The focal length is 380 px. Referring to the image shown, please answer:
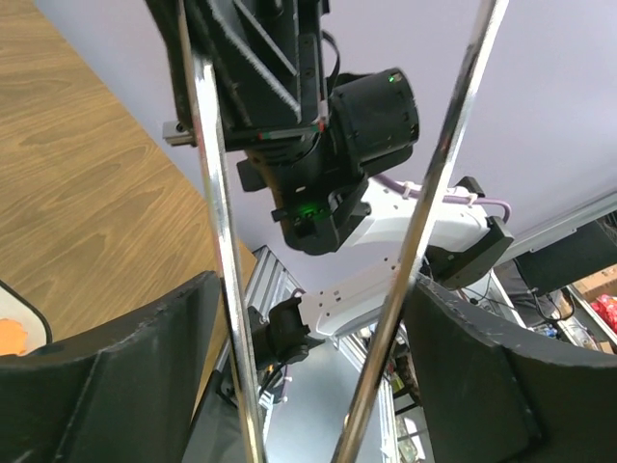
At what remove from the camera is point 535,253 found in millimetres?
962

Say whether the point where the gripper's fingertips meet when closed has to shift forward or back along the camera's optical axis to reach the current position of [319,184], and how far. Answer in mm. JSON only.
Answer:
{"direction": "forward", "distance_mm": 142}

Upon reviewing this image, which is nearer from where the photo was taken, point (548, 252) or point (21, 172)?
point (21, 172)

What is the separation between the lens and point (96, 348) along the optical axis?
0.250 ft

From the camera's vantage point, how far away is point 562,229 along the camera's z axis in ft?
2.695

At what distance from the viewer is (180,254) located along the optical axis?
0.638 meters

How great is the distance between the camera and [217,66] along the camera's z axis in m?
0.135

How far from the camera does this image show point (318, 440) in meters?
0.699

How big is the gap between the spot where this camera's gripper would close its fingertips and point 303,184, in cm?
14.7

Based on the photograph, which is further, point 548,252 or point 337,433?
point 548,252

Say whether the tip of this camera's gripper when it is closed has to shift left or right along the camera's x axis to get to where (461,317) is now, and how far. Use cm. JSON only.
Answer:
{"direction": "right", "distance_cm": 4.0}

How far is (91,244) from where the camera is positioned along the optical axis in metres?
0.494

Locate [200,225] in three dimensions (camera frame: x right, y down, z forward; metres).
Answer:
(-0.216, -0.018, 0.727)

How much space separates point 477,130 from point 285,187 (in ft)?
1.899

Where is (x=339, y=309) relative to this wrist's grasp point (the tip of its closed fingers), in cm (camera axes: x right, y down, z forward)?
(4.2, 9.0, 39.3)

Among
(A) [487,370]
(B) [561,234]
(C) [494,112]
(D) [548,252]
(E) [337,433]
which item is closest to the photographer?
(A) [487,370]

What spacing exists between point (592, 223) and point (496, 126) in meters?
0.413

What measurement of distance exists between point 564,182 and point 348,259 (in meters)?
0.489

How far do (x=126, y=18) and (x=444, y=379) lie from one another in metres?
0.830

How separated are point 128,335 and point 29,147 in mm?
539

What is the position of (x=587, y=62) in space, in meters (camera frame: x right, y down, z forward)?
(0.486, -0.303, 0.657)

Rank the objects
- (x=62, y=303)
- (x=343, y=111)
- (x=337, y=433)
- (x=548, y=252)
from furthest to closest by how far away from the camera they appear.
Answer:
1. (x=548, y=252)
2. (x=337, y=433)
3. (x=62, y=303)
4. (x=343, y=111)

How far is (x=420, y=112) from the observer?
71.1 centimetres

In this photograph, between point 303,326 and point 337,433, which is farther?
point 337,433

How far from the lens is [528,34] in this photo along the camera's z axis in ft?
2.092

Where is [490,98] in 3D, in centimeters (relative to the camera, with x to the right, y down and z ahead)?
(33.1, -25.1, 69.2)

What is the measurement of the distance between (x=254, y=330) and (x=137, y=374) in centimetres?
61.4
